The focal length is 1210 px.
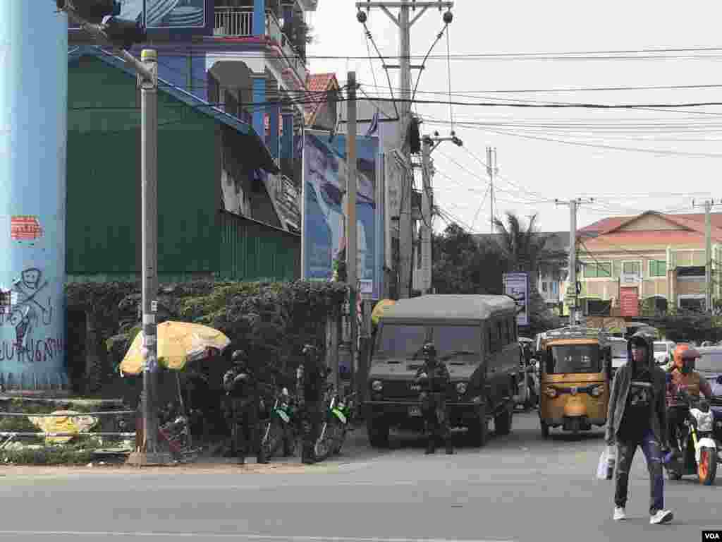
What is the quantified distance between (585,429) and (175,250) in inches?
421

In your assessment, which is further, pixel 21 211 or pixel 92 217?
pixel 92 217

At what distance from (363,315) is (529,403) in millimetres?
6931

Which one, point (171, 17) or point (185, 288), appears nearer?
point (185, 288)

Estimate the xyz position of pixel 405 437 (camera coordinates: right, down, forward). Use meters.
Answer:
(0.93, 3.51, 25.38)

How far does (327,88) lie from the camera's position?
48844 millimetres

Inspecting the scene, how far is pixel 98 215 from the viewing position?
29047 millimetres

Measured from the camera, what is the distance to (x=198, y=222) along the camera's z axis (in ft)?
94.4

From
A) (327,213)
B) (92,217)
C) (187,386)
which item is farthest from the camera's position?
(327,213)

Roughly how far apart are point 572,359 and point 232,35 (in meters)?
20.4

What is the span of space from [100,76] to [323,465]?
45.0 feet

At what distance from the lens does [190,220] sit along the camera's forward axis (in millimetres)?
28828

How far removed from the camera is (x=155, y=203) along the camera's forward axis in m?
20.0

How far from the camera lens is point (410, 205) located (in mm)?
39656

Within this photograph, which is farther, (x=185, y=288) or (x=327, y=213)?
(x=327, y=213)

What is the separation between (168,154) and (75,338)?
18.5 ft

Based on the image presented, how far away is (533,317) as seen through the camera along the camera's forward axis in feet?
212

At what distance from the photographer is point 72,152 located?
95.9ft

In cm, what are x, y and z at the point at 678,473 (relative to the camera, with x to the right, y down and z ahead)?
(412, 263, 1565)

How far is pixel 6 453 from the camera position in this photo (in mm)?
20406

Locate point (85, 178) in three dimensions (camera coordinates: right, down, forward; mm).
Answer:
(-6646, -2238, 29094)

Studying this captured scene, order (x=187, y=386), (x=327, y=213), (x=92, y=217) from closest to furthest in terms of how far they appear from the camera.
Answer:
(x=187, y=386) → (x=92, y=217) → (x=327, y=213)

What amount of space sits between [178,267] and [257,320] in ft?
22.4
